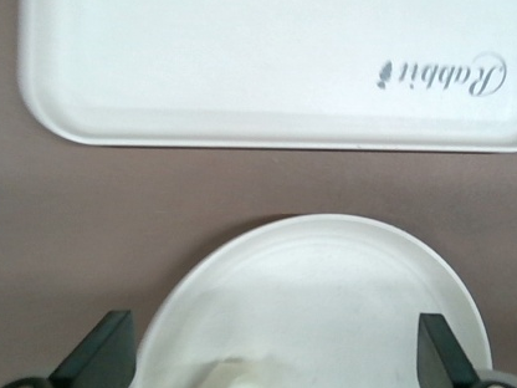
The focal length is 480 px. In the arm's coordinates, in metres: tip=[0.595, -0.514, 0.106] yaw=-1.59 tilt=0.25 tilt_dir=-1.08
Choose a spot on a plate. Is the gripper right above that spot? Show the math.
Plate: pixel (315, 300)
Where the gripper would land: (246, 279)
Error right in the image ≈ 0.039 m
Error up in the image ≈ -0.014 m
Image right, in the arm's axes = (cos(yaw), sin(yaw)) = (cos(-1.59), sin(-1.59)) = (-0.019, -1.000)
Image up, in the arm's axes = (-sin(yaw), cos(yaw)) = (1.000, -0.019)
Move = error right × image right + error up × image up = 0.039 × (-0.019, -1.000) + (-0.014) × (1.000, -0.019) = (-0.015, -0.039) m
Target = tip + move = (0.595, -0.514) + (-0.015, -0.039) = (0.580, -0.553) m
Length of the move = √((-0.015)² + (-0.039)²) = 0.042 m
Lined up (within 0.02 m)? 0.042 ≥ 0.02, so no
